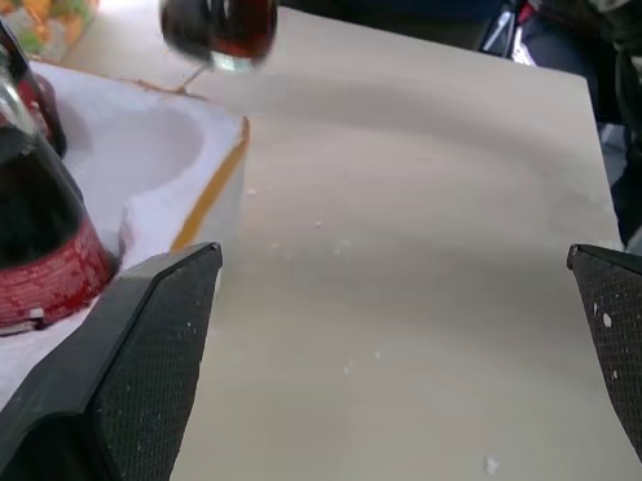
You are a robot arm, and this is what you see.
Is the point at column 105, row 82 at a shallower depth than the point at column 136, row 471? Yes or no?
No
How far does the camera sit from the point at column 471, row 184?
41.4 centimetres
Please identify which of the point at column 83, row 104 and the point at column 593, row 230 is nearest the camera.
The point at column 83, row 104
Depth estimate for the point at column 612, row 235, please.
38.5 centimetres
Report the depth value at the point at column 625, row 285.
8.2 centimetres
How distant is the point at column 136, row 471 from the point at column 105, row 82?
24.9 centimetres
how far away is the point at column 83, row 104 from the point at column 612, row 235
37.7 centimetres
